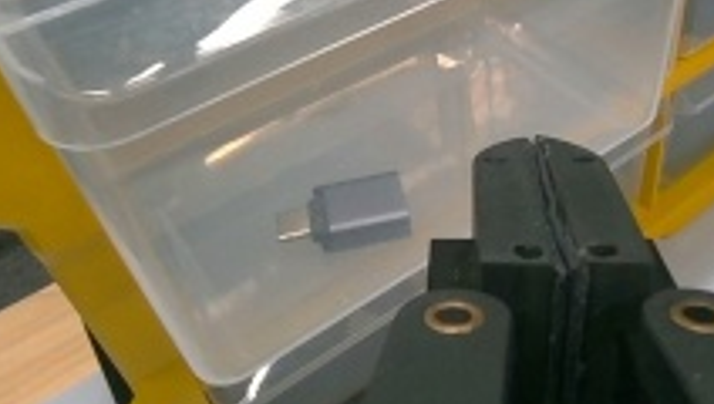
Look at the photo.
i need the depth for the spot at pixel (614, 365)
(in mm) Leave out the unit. 82
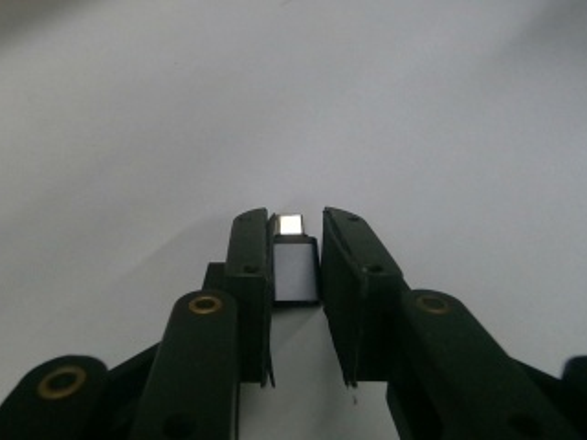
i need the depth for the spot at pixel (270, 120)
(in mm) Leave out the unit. 134
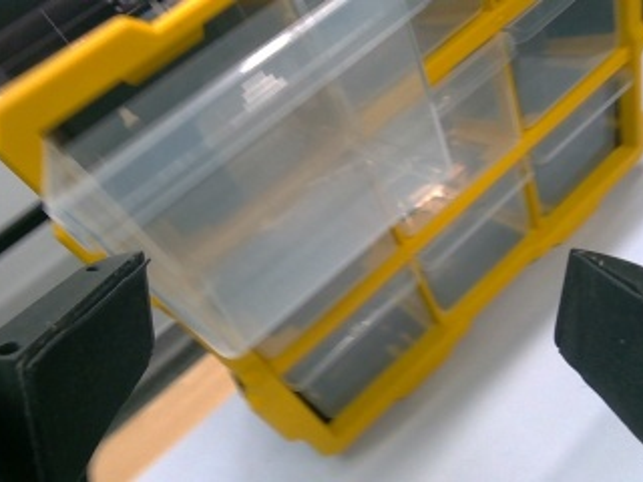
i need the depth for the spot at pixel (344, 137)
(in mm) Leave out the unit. 143
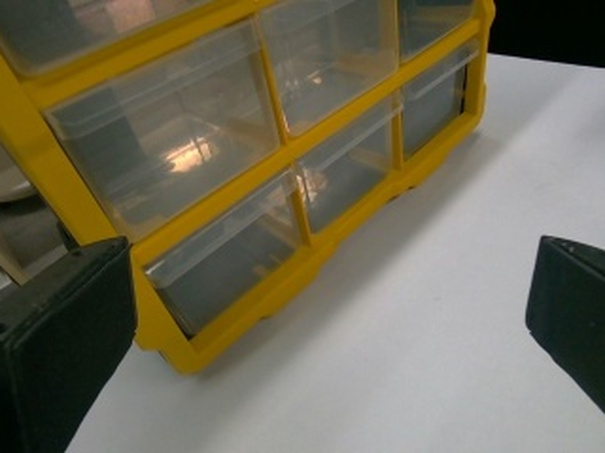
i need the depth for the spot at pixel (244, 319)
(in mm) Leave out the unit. 290
